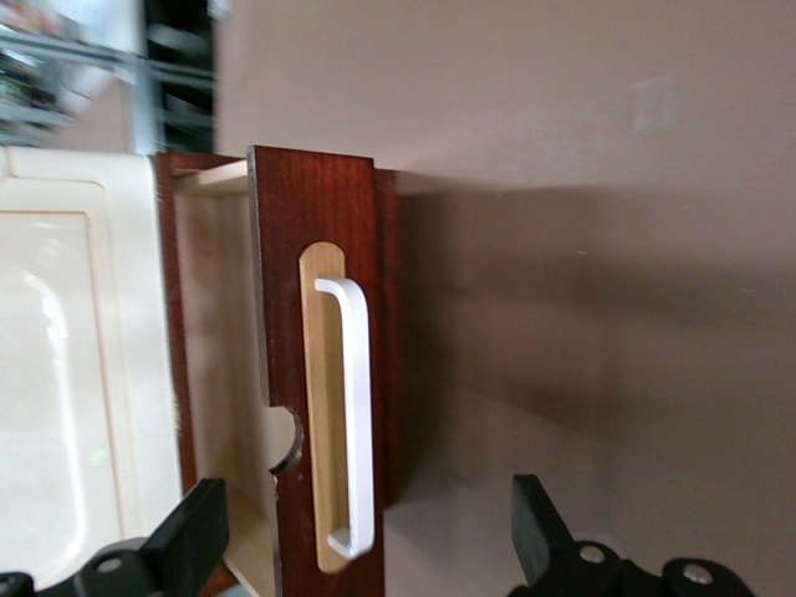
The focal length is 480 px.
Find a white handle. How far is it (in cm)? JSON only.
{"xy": [352, 541], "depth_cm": 28.0}
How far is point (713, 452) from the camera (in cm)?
25.9
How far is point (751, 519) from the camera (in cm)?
24.9
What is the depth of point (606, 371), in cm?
30.2
